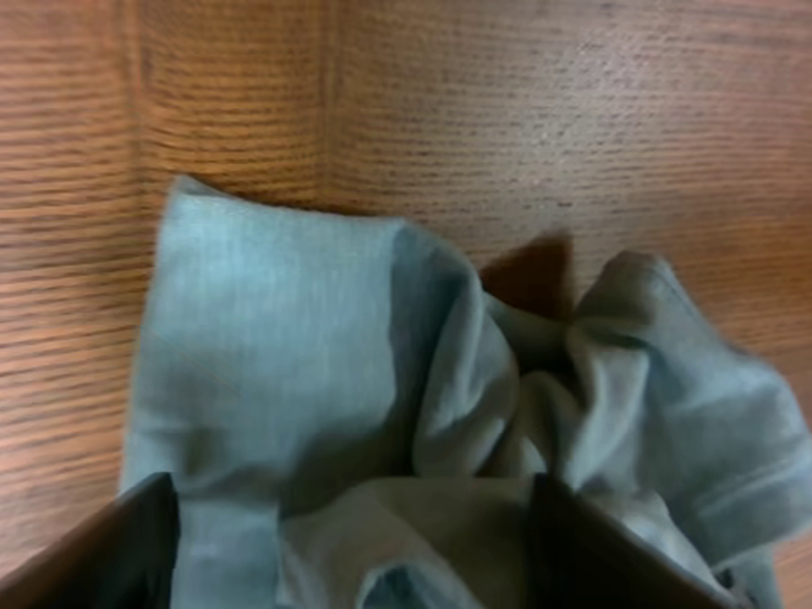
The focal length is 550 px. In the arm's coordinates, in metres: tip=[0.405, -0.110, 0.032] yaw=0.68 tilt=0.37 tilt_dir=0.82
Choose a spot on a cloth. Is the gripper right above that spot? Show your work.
Cloth: pixel (359, 400)
Where the gripper would land: (307, 413)
Error right in the picture ≈ 0.012 m
Error up in the picture ≈ 0.001 m
Picture right, in the arm's axes = (cos(yaw), sin(yaw)) = (cos(0.68), sin(0.68)) = (0.778, 0.629)
Picture up, in the arm's axes = (-sin(yaw), cos(yaw)) = (-0.629, 0.778)
Move = error right · picture right + error up · picture up = 0.012 · (0.778, 0.629) + 0.001 · (-0.629, 0.778) = (0.009, 0.008) m
Goal = tip + move = (0.405, -0.110) + (0.009, 0.008) = (0.414, -0.102) m
Length of the move = √(0.009² + 0.008²) = 0.012 m
Lined up (within 0.02 m)? 0.012 < 0.02, so yes
